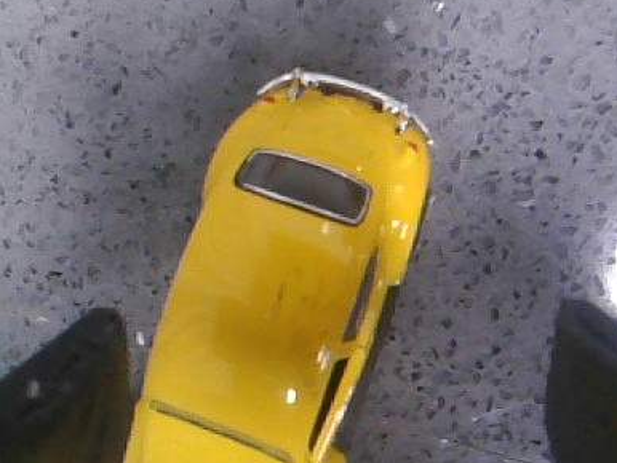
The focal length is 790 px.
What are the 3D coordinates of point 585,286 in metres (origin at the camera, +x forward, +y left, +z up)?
(0.169, -0.060, -0.012)

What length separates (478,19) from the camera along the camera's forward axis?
6.71 inches

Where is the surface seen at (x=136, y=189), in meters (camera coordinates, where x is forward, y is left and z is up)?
(0.189, 0.041, 0.010)

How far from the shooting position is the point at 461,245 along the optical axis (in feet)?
0.57

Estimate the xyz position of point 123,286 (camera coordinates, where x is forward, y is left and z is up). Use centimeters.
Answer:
(19.1, 4.4, -1.3)

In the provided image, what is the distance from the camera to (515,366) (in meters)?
0.17

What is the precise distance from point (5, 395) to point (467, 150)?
114mm

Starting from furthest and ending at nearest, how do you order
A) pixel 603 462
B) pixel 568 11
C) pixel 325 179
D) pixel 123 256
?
1. pixel 123 256
2. pixel 568 11
3. pixel 325 179
4. pixel 603 462

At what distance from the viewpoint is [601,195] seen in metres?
0.17

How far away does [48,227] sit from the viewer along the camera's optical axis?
19.4cm

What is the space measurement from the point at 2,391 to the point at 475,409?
4.42 inches

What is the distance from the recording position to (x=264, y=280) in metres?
0.14

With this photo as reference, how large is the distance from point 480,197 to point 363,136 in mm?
38

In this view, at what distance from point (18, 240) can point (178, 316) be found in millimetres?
70

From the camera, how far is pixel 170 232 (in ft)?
0.62

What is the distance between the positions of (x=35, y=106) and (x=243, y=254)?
0.272 feet

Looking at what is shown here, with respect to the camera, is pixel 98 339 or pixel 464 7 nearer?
pixel 98 339

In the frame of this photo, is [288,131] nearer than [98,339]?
No

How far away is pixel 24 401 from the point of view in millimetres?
86

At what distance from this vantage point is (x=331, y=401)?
0.15m

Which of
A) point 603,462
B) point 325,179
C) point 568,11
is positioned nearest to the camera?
point 603,462

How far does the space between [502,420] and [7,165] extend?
0.13 meters

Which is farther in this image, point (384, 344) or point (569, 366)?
point (384, 344)
